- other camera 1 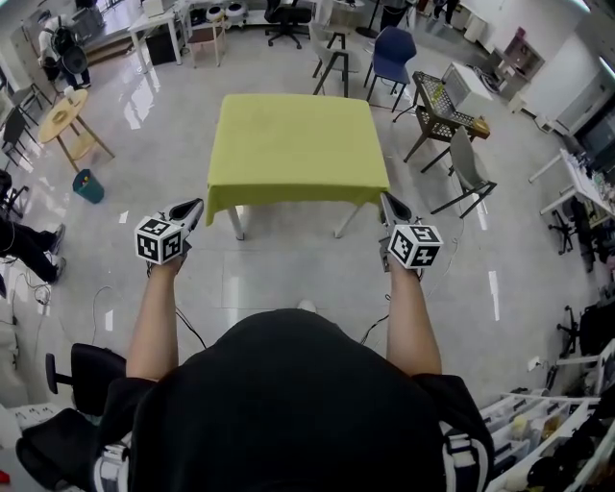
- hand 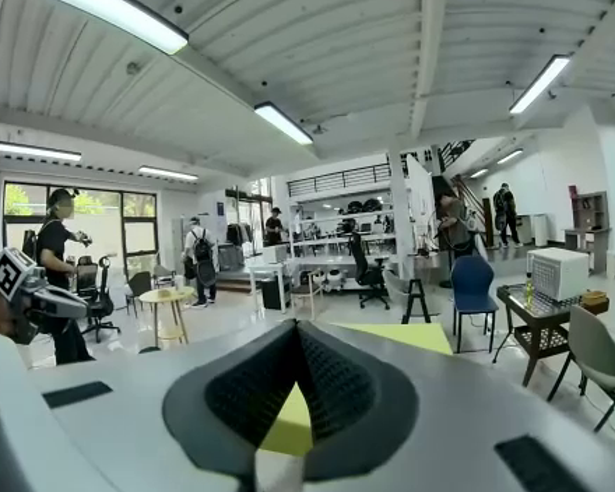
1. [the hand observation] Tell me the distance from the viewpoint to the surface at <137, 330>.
2.99 meters
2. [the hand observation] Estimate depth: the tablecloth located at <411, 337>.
0.93 meters
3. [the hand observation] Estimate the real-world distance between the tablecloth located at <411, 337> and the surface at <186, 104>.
3.42 meters
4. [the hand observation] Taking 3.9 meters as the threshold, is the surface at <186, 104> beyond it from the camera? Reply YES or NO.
NO
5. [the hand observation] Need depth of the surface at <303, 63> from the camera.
1.87 meters
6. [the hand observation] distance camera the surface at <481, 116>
3.18 meters
